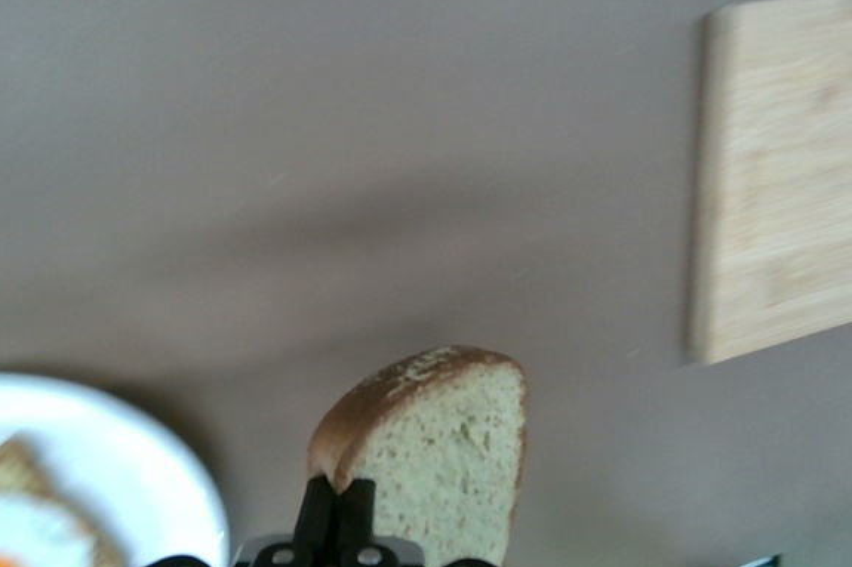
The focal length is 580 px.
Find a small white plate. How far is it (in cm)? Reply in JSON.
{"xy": [113, 459], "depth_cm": 29.7}
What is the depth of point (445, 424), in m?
0.19
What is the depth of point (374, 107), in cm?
30.6
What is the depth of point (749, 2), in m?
0.35
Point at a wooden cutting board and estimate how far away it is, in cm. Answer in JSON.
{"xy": [774, 184], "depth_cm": 38.4}
